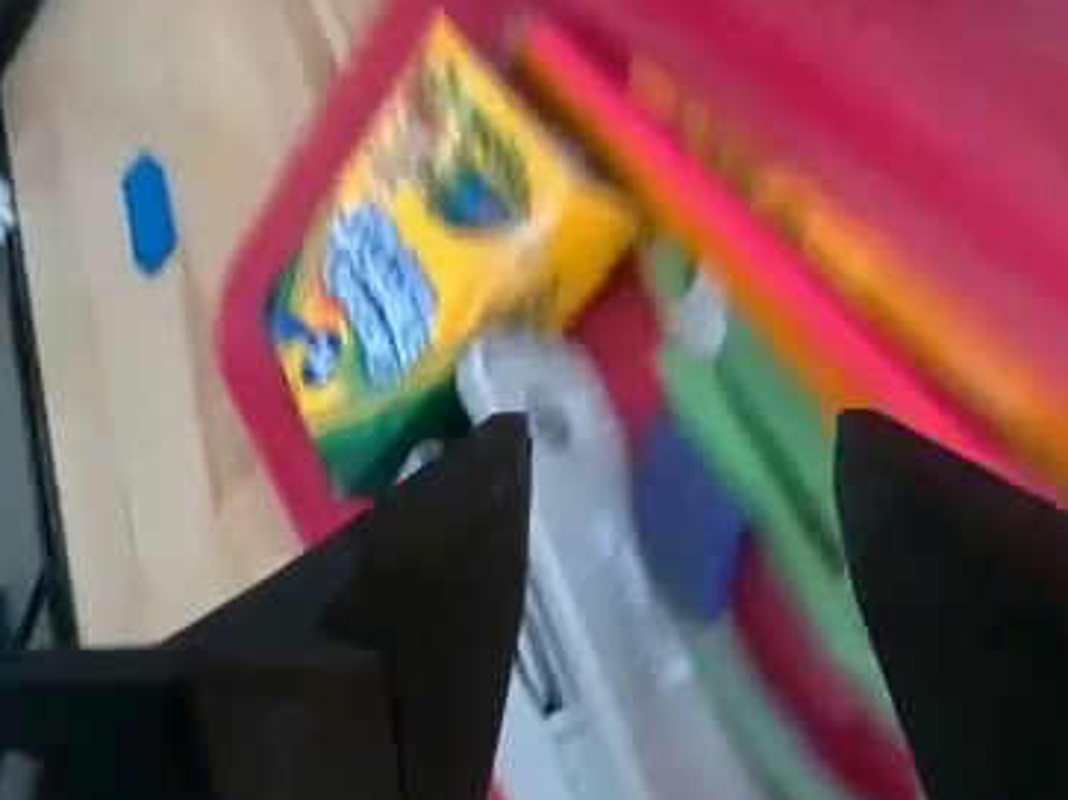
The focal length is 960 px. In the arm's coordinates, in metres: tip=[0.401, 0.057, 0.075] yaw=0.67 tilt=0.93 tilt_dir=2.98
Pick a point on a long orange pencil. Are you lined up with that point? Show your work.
Long orange pencil: pixel (881, 272)
Going straight down, the gripper lands at: (969, 486)
Gap right in the image ≈ -0.008 m
Gap up in the image ≈ 0.038 m
Image right, in the arm's axes = (cos(yaw), sin(yaw)) = (cos(0.67), sin(0.67)) = (0.784, 0.621)
Image up, in the arm's axes = (-sin(yaw), cos(yaw)) = (-0.621, 0.784)
Move = gap right × image right + gap up × image up = -0.008 × (0.784, 0.621) + 0.038 × (-0.621, 0.784) = (-0.030, 0.025) m
Goal = tip + move = (0.401, 0.057) + (-0.030, 0.025) = (0.371, 0.082) m
Distance to move = √((-0.030)² + 0.025²) = 0.039 m
Lined up (within 0.02 m)? 0.039 ≥ 0.02, so no
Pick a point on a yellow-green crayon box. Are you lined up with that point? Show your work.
Yellow-green crayon box: pixel (431, 260)
Going straight down, the gripper lands at: (969, 486)
Gap right in the image ≈ -0.107 m
Gap up in the image ≈ 0.054 m
Image right, in the arm's axes = (cos(yaw), sin(yaw)) = (cos(0.67), sin(0.67)) = (0.784, 0.621)
Image up, in the arm's axes = (-sin(yaw), cos(yaw)) = (-0.621, 0.784)
Move = gap right × image right + gap up × image up = -0.107 × (0.784, 0.621) + 0.054 × (-0.621, 0.784) = (-0.117, -0.024) m
Goal = tip + move = (0.401, 0.057) + (-0.117, -0.024) = (0.284, 0.033) m
Distance to move = √((-0.117)² + (-0.024)²) = 0.119 m
Lined up (within 0.02 m)? 0.119 ≥ 0.02, so no
